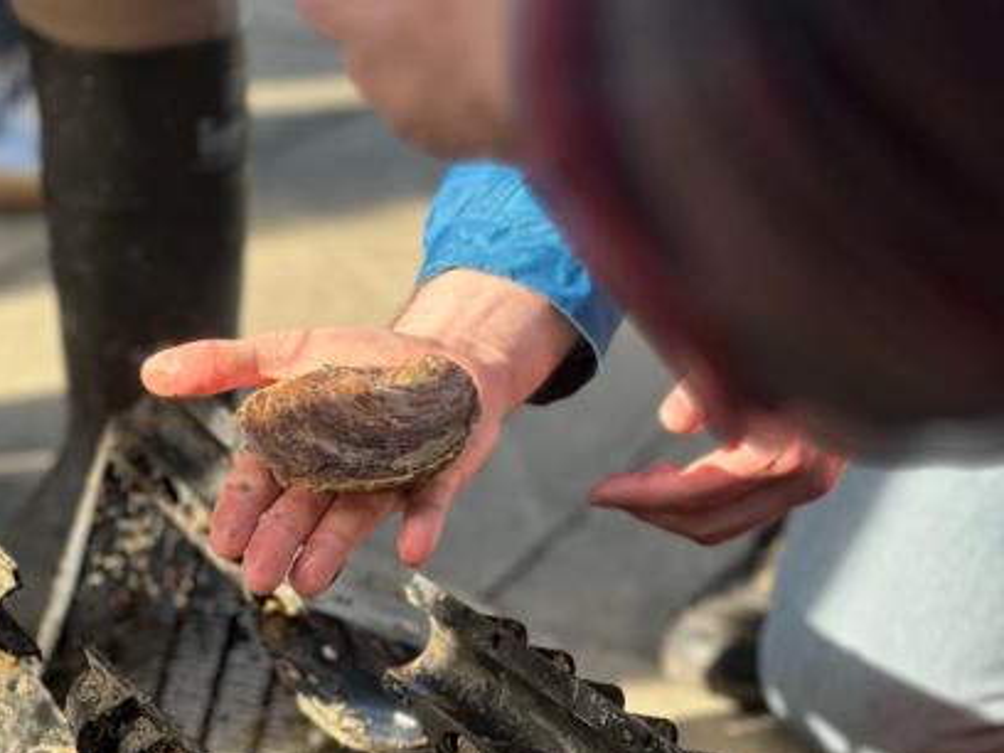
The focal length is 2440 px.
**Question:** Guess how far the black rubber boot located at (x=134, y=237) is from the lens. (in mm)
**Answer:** 1435 mm

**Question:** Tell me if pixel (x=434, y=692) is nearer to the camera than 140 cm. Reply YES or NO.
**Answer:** YES

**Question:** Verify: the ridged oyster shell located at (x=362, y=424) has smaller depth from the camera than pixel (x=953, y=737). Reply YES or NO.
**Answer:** YES

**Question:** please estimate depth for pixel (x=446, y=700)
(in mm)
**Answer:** 1050 mm

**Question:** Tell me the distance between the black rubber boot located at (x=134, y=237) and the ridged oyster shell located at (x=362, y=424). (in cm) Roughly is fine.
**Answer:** 41 cm

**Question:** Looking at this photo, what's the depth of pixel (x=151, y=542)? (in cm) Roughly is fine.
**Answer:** 128 cm

